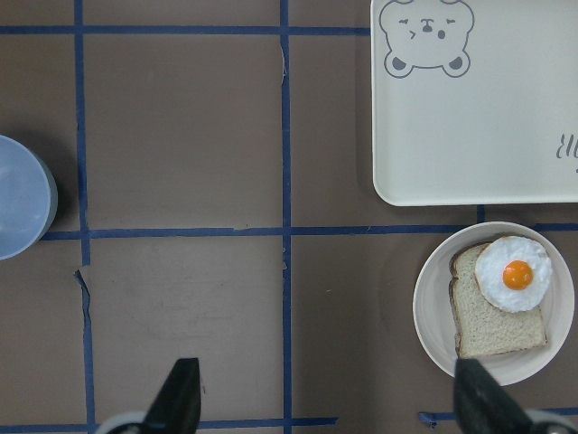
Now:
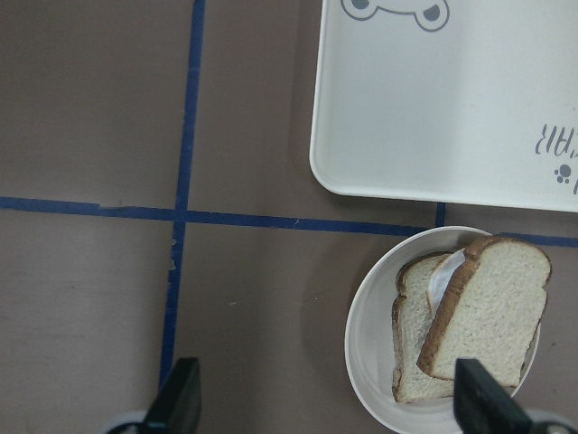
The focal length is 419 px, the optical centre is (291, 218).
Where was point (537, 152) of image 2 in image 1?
[558, 156]
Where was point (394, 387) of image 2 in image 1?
[456, 348]
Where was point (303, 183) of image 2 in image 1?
[371, 200]
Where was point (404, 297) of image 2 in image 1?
[456, 279]
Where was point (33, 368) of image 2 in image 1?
[201, 341]
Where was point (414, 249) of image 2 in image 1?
[460, 241]
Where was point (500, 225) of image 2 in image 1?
[532, 217]
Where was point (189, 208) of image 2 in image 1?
[292, 225]
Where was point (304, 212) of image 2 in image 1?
[374, 221]
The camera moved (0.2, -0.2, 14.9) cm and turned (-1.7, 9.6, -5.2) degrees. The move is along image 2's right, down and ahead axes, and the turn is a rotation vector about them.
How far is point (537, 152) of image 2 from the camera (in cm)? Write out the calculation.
Match in image 1: (558, 156)
Lens distortion: small
Corrected for the turn = (558, 156) rotated by (1.7, -9.6, 5.2) degrees = (473, 169)
Disparity in x = 473 − 537 = -64 px
Pixels from centre = 473 − 291 = 182 px
Depth = (focal length × move right − pixels from centre × move ahead) / disparity = (419 × 0.2 − 182 × 14.9) / (-64) = (83.8 − 2711.8) / (-64) = -2628 / (-64) = 41.1 cm
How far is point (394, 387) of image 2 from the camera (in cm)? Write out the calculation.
Match in image 1: (456, 348)
Lens distortion: small
Corrected for the turn = (456, 348) rotated by (1.7, -9.6, 5.2) degrees = (367, 339)
Disparity in y = 339 − 387 = -48 px
Pixels from centre = 339 − 218 = 121 px
Depth = (focal length × move down − pixels from centre × move ahead) / disparity = (419 × (-0.2) − 121 × 14.9) / (-48) = (-83.8 − 1802.9) / (-48) = -1886.7 / (-48) = 39.3 cm
